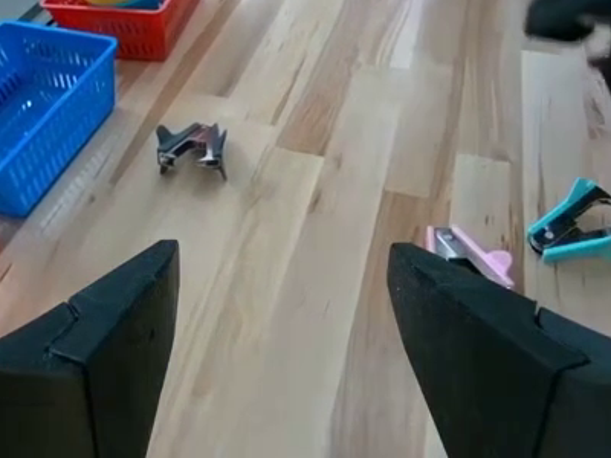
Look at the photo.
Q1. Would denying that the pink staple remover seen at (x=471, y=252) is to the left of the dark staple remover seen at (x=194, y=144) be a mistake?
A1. no

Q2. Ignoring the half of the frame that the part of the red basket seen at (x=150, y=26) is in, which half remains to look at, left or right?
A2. right

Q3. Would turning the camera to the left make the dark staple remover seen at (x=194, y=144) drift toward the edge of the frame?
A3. no

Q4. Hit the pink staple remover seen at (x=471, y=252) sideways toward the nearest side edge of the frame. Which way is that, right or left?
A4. right

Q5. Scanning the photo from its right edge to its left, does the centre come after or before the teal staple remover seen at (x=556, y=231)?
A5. after

